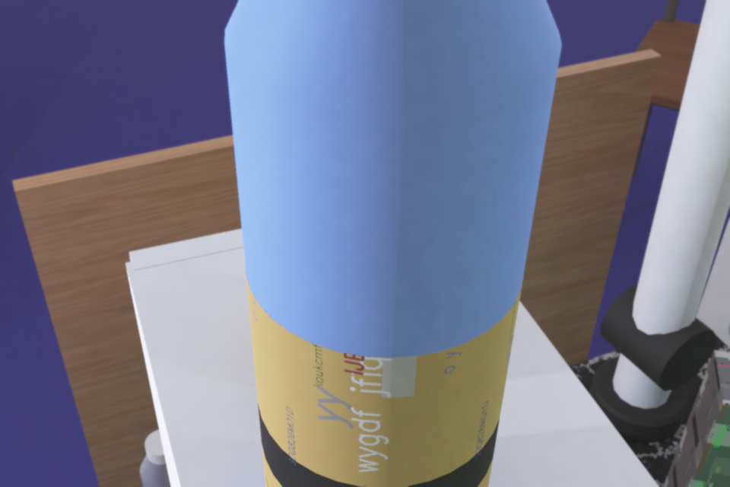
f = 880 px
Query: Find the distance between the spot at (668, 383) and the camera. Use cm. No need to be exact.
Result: It's about 89 centimeters away.
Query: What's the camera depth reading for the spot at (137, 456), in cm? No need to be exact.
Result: Roughly 112 centimeters from the viewpoint.
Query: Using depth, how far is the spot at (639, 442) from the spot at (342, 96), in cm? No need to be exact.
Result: Close to 84 centimeters.
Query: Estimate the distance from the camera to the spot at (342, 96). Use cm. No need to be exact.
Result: Roughly 20 centimeters.
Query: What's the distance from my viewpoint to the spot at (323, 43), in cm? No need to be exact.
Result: The spot at (323, 43) sits about 20 centimeters away.
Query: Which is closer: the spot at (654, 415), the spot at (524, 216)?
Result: The spot at (524, 216) is the nearer one.
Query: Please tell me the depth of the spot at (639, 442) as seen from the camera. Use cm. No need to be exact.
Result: 94 centimeters from the camera.
